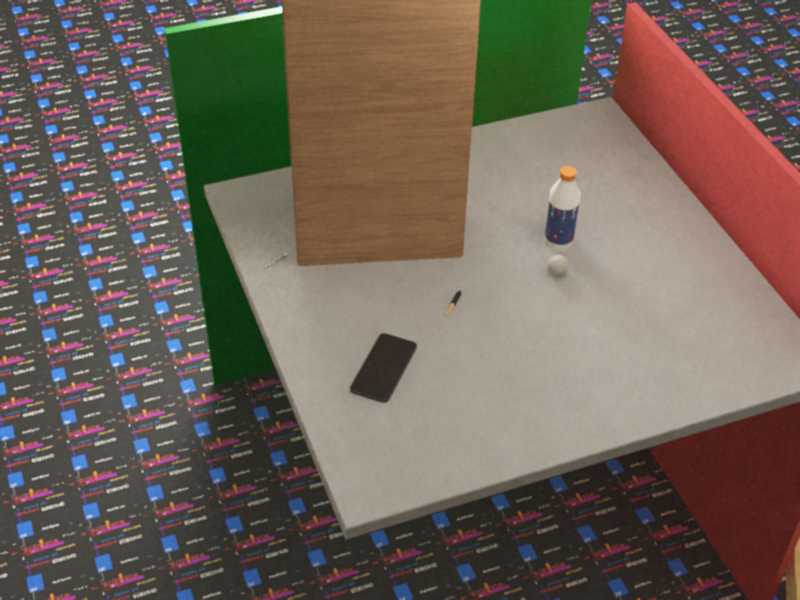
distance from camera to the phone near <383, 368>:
214 cm.
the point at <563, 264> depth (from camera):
230 cm.
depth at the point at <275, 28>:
250 cm.
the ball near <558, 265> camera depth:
229 cm.
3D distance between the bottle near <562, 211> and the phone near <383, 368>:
47 cm.
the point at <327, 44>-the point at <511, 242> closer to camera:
The point at <327, 44>.
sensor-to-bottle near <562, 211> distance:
231 cm.
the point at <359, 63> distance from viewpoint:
203 cm.
